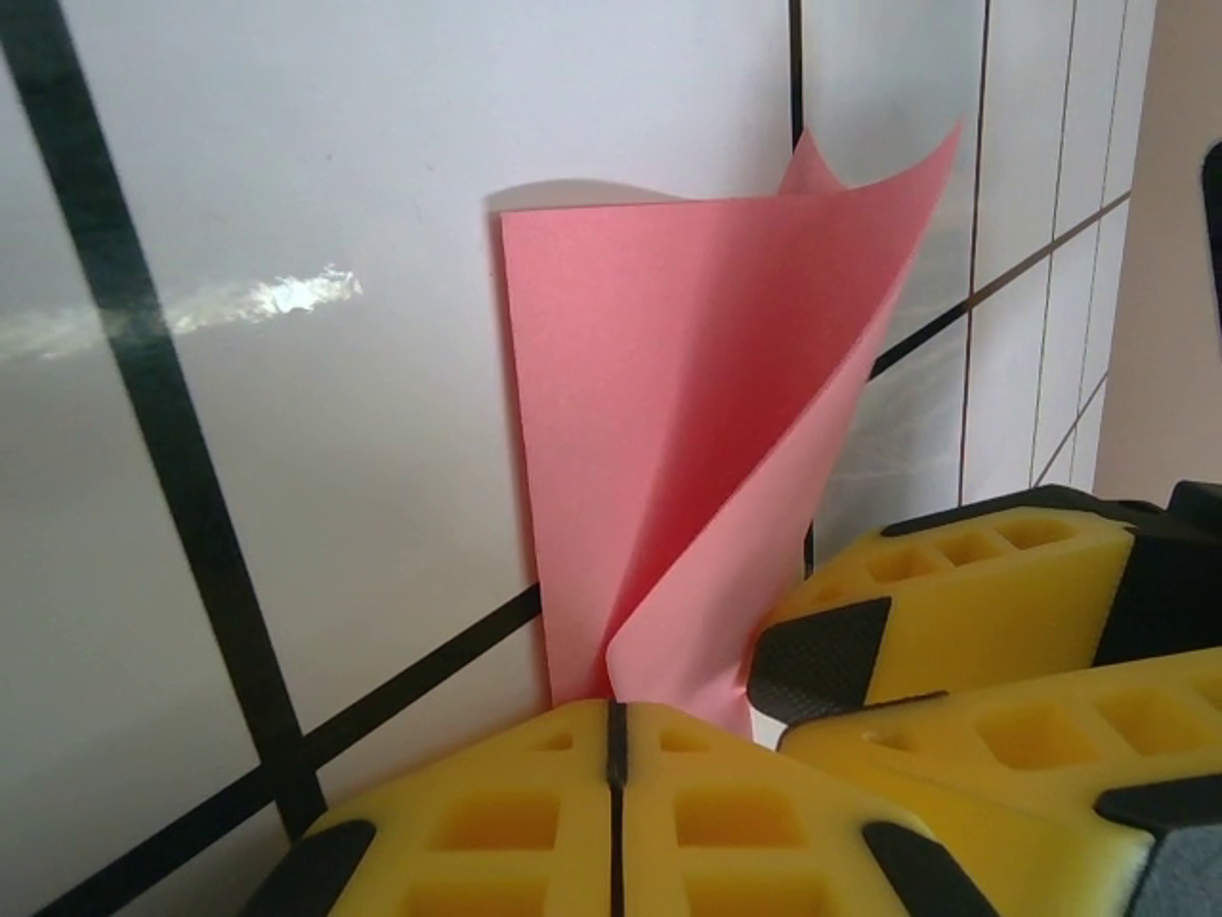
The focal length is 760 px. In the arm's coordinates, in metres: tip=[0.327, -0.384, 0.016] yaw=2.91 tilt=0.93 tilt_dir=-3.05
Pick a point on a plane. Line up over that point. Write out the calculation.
Plane: pixel (688, 419)
Going straight down, the gripper lands at: (581, 721)
Error right in the picture: about 0.016 m
Error up in the picture: about 0.038 m
Picture right, in the arm's axes = (cos(yaw), sin(yaw)) = (cos(2.91), sin(2.91)) = (-0.973, 0.230)
Picture up, in the arm's axes = (-sin(yaw), cos(yaw)) = (-0.230, -0.973)
Move = error right * picture right + error up * picture up = 0.016 * (-0.973, 0.230) + 0.038 * (-0.230, -0.973) = (-0.024, -0.033) m
Goal = tip + move = (0.327, -0.384) + (-0.024, -0.033) = (0.303, -0.417) m
Distance to move = sqrt((-0.024)^2 + (-0.033)^2) = 0.041 m
Lined up before the move (within 0.02 m)? 0.041 >= 0.02, so no
